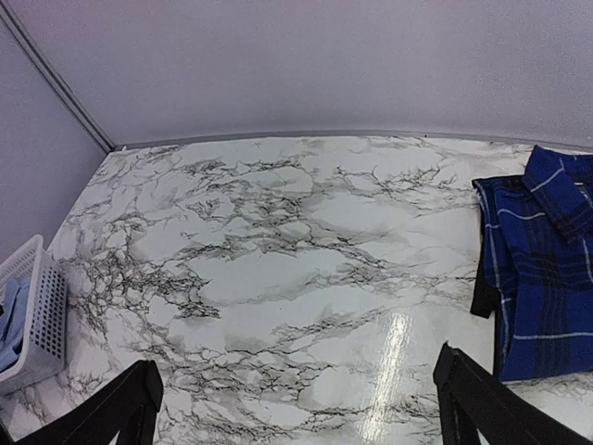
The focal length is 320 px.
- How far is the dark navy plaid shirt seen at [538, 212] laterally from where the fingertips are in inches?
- right: 9.8 inches
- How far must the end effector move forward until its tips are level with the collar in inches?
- 7.4 inches
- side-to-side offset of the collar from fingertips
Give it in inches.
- right: 11.0 inches
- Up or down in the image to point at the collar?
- up
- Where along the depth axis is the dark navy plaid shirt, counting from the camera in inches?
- 9.9 inches
